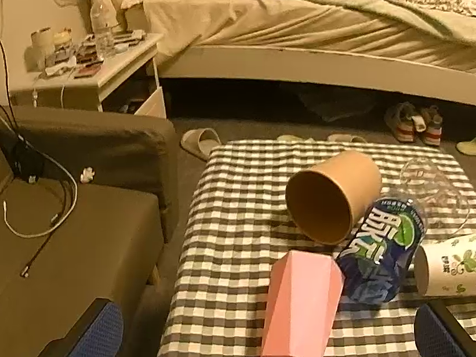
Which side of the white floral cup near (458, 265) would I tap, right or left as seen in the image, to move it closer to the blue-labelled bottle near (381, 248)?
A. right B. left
A. right

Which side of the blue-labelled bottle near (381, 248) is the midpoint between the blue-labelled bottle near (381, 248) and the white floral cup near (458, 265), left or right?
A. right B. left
A. right

